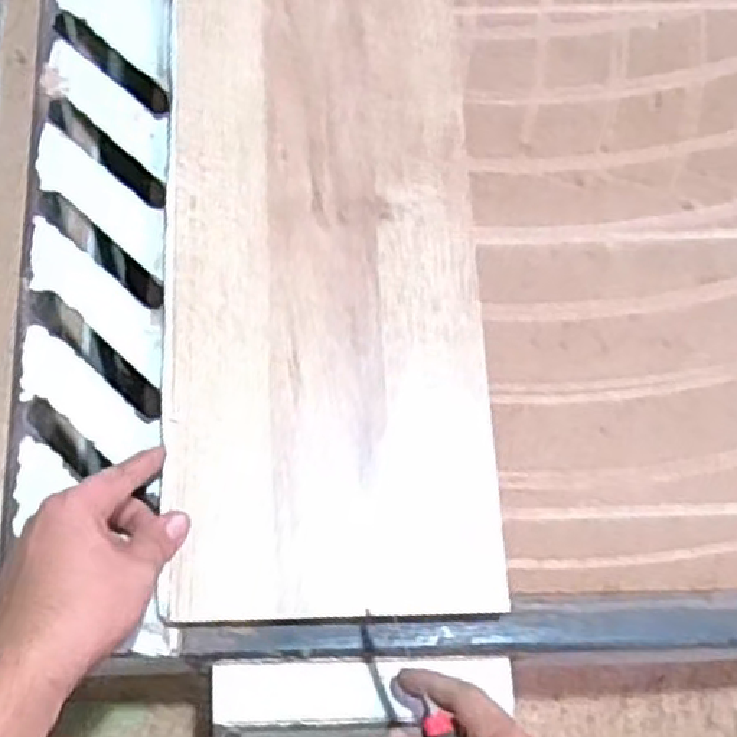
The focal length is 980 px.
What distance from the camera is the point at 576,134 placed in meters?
0.722

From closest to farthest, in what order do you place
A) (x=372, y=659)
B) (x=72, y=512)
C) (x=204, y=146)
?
(x=72, y=512)
(x=372, y=659)
(x=204, y=146)

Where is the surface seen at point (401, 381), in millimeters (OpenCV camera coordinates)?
(21, 9, 644)

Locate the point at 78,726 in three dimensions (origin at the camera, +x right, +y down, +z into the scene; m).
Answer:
(-0.211, 0.260, 0.685)

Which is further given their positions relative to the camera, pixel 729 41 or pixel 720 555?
pixel 729 41

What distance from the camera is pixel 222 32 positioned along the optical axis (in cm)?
73.8

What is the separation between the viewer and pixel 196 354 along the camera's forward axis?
2.099 ft

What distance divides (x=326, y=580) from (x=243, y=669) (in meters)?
0.075

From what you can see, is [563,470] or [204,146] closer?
[563,470]

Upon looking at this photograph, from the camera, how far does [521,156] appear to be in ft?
2.341

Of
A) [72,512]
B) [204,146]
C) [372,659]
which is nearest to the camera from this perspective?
[72,512]

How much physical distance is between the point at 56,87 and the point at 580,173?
38.9cm

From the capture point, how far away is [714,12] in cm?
77.4

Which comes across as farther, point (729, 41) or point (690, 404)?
point (729, 41)

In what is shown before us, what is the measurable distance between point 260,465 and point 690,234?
33.8 cm

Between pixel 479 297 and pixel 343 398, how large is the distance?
116 millimetres

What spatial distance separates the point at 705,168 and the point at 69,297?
1.494ft

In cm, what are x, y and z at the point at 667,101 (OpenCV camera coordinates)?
(21.4, -19.1, 73.9)

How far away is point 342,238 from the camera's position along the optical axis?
0.683m

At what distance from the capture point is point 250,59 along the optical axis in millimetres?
731

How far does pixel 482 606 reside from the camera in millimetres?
587

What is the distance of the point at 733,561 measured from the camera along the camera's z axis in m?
0.611

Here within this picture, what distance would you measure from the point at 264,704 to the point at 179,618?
0.074 metres
